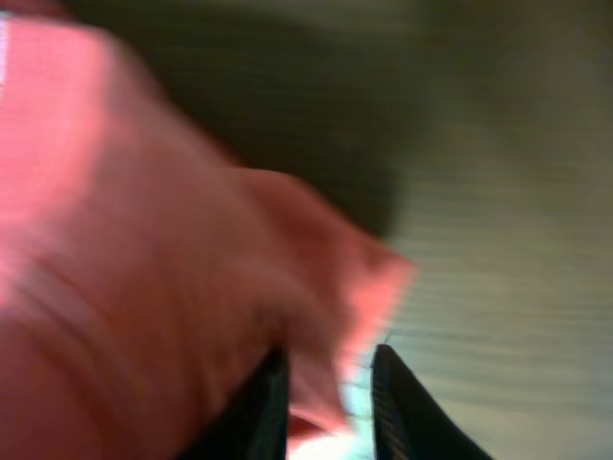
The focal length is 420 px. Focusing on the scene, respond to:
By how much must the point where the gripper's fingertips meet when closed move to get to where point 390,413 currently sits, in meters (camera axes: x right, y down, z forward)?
(0.010, -0.003, -0.024)

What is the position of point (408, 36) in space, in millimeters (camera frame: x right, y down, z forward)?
(33, -64, 134)

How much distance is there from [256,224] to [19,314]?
83 mm

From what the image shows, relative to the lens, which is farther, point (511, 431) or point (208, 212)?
point (511, 431)

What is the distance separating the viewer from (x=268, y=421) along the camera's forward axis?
6.8cm

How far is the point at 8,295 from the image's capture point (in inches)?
5.61

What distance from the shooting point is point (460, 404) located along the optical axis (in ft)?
0.536

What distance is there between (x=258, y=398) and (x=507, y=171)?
0.390 feet

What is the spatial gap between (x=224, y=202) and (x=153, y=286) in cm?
3.7

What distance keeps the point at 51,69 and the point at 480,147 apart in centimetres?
14.7

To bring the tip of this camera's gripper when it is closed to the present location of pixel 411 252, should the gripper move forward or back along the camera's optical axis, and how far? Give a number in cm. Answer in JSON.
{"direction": "forward", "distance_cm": 5.5}

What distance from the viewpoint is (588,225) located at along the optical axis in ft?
0.486

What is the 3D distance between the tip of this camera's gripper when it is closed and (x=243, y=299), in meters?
0.058

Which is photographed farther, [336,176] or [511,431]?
[511,431]

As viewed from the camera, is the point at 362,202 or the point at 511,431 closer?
the point at 362,202

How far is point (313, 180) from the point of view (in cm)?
14.4

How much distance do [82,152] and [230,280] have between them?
0.065m

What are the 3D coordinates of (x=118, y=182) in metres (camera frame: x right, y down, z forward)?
(-0.063, -0.016, 0.141)

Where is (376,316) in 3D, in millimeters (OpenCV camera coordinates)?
(26, 32, 152)

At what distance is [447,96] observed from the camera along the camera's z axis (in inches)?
5.42

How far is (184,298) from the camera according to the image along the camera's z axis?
0.145 metres

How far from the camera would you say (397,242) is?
148mm

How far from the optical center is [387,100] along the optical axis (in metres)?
0.138

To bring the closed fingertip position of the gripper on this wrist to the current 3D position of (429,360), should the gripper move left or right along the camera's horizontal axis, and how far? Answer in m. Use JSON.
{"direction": "right", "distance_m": 0.044}

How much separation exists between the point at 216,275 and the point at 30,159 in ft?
0.243
